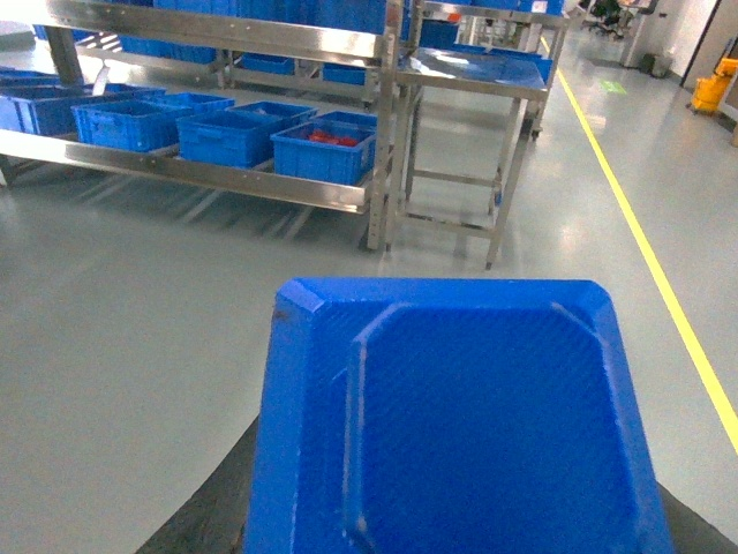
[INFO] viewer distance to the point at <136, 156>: 194.0 centimetres
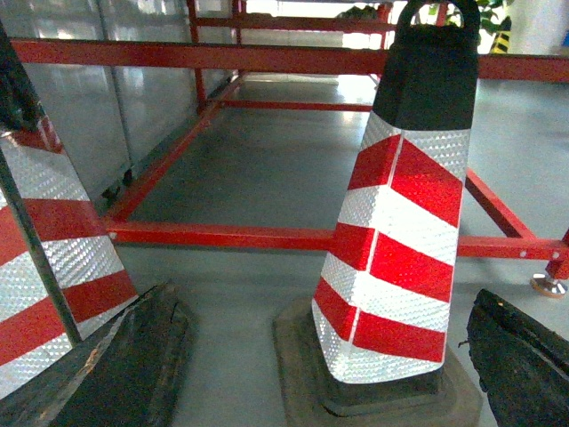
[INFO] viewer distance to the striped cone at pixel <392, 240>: 49.1 centimetres
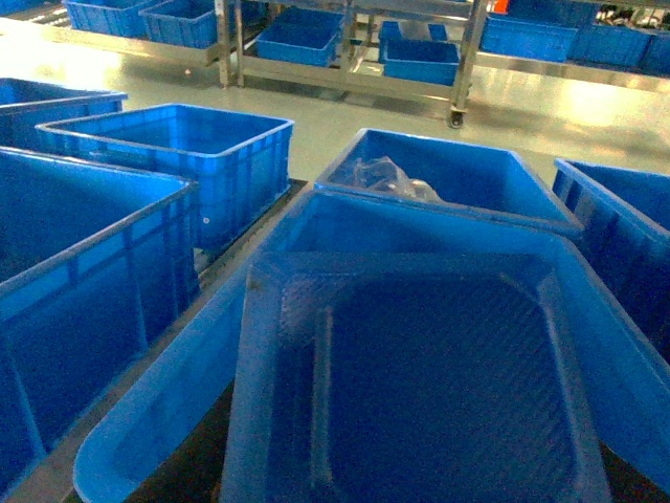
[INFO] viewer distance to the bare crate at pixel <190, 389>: 25.0 centimetres
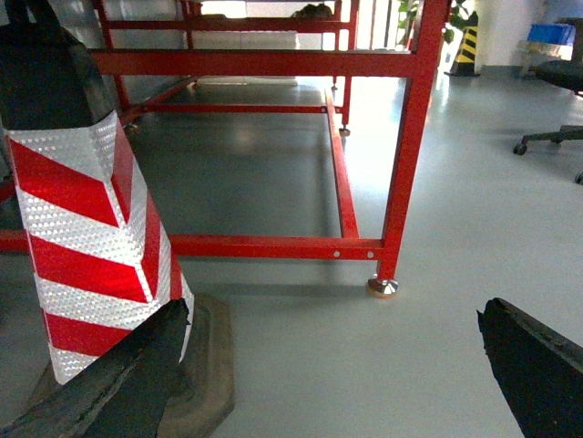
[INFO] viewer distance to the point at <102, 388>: 6.7 centimetres
